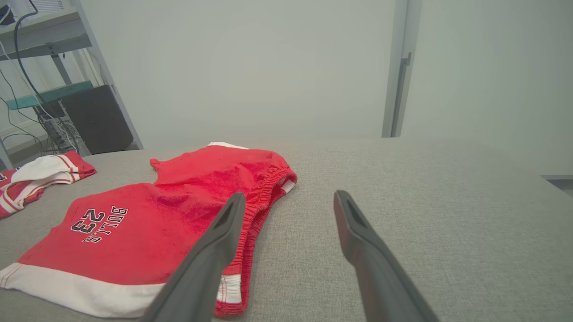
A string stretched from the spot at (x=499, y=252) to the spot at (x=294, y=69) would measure 25.0 inches.
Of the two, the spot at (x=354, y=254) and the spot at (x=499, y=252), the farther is the spot at (x=499, y=252).
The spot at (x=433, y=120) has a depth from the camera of 28.0 inches.
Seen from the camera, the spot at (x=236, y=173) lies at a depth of 13.2 inches.
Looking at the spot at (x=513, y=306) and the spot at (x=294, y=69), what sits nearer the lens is the spot at (x=513, y=306).
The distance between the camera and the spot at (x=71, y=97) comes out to 41.0 inches.
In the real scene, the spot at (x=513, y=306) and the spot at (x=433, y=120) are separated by 26.3 inches, point to point.
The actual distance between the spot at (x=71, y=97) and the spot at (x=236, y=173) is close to 48.8 inches.
